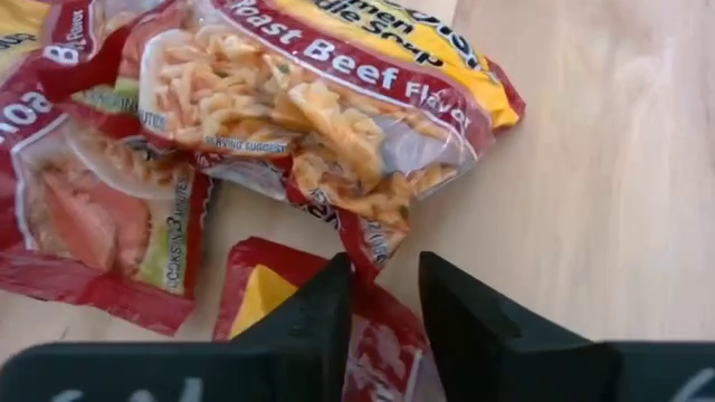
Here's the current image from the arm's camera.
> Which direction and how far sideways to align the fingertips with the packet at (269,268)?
3.4 centimetres left, roughly.
